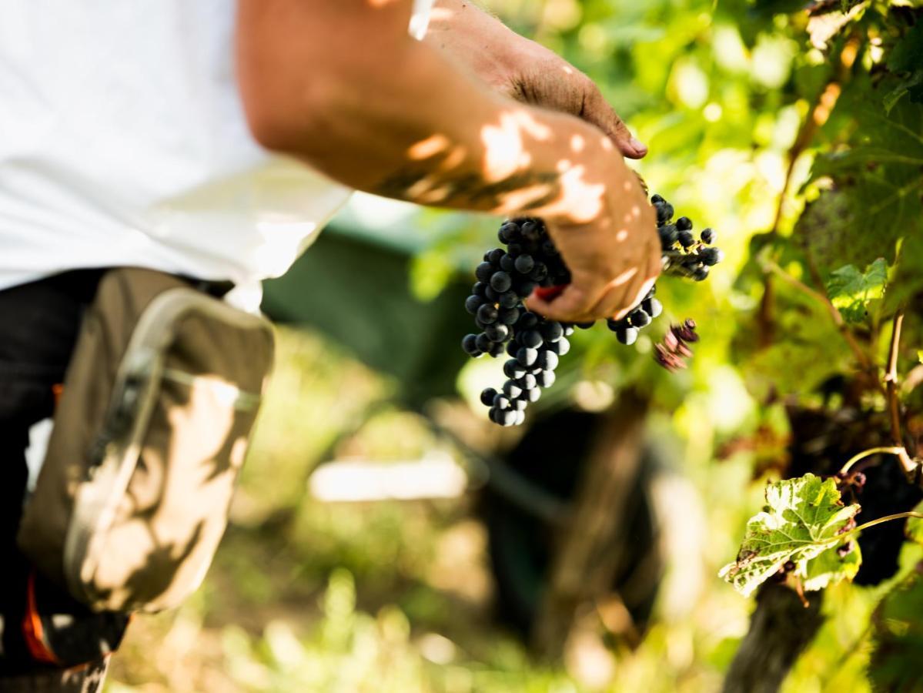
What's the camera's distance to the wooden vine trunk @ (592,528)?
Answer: 211cm
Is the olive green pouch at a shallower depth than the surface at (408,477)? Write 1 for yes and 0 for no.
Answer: 1
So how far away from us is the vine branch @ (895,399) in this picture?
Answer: 101cm
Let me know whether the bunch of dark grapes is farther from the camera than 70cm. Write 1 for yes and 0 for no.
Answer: 1
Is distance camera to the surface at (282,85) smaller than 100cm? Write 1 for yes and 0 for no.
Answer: 1
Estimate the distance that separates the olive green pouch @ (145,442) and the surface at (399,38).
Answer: 33cm
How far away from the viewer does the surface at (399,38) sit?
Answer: 78cm
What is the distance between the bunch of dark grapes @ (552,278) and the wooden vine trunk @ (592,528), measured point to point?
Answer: 122cm
